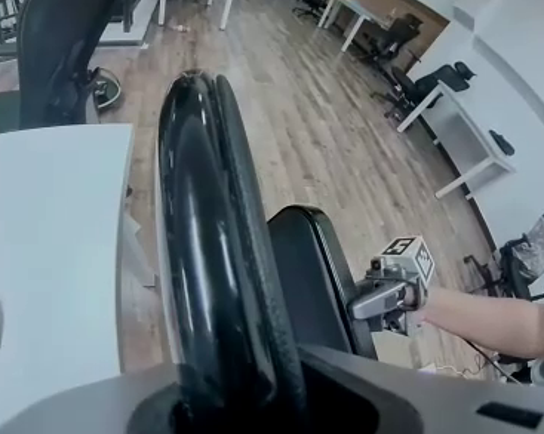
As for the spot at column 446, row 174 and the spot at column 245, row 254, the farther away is the spot at column 446, row 174.
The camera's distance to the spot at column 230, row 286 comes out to 0.2ft.
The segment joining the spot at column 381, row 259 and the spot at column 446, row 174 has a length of 9.8ft.
